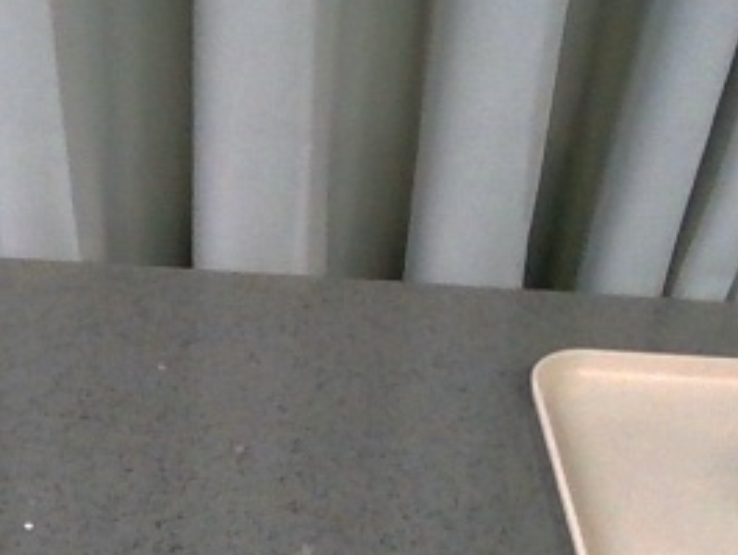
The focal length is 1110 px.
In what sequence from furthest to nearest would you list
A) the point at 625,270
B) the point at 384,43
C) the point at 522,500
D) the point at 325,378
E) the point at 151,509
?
the point at 625,270 > the point at 384,43 > the point at 325,378 > the point at 522,500 > the point at 151,509

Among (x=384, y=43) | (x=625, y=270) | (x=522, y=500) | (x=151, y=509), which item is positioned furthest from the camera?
(x=625, y=270)

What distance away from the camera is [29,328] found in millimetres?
601

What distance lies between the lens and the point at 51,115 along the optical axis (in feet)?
2.026

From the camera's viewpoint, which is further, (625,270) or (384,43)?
(625,270)

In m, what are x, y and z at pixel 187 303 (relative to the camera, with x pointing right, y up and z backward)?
(-0.106, -0.015, -0.642)

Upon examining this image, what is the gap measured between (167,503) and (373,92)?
0.289 meters

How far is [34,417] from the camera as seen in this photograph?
52.4cm

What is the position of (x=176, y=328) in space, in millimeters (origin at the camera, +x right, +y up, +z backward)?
(-109, -29, -617)

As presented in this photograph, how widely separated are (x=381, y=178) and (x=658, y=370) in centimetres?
19.7

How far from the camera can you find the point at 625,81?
0.657 m

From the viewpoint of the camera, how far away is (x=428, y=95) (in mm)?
653

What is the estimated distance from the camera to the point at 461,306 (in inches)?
26.46

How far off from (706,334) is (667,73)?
0.147 m

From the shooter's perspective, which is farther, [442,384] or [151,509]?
[442,384]

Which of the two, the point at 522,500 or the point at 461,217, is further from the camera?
the point at 461,217

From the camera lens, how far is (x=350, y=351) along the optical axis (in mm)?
613

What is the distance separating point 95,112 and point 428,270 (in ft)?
0.736

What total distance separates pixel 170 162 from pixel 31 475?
0.259 meters

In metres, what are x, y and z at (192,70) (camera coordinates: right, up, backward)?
(-0.102, 0.119, -0.641)

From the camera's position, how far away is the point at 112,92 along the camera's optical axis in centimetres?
64.5

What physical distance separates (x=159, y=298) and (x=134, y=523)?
208 millimetres

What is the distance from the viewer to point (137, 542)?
0.450 m
